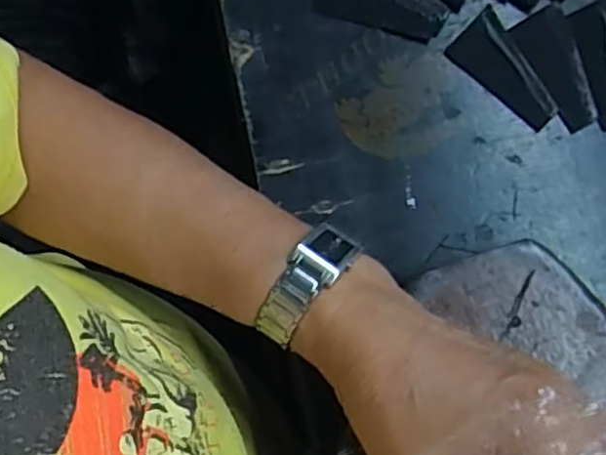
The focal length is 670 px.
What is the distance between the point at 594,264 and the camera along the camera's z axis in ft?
1.12

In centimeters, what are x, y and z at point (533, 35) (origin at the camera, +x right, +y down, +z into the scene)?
(12.1, -10.1, 36.4)

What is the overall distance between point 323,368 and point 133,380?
0.268ft

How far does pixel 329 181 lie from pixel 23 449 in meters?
0.21

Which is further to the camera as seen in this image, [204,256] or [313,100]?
[313,100]

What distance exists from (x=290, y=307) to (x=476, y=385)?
0.257 feet

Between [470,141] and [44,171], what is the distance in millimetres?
212

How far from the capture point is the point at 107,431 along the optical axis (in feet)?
0.68

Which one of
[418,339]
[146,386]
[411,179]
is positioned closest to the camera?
[146,386]

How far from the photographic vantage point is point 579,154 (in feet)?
1.16

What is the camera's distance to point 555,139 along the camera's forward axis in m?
0.35

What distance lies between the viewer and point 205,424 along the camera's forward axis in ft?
0.93

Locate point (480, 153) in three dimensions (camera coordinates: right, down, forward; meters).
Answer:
(0.092, -0.038, 0.353)

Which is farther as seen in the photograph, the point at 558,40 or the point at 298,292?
the point at 558,40

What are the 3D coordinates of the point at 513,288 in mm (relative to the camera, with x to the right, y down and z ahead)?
(99, 29, 320)

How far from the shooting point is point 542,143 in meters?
0.35

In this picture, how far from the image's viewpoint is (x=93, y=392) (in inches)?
8.17

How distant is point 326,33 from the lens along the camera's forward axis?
1.203 ft

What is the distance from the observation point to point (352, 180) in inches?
13.80

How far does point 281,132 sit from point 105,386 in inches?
7.11

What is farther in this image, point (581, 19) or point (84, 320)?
point (581, 19)

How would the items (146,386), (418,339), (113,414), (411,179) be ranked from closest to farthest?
(113,414), (146,386), (418,339), (411,179)

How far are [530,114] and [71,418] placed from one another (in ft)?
0.90
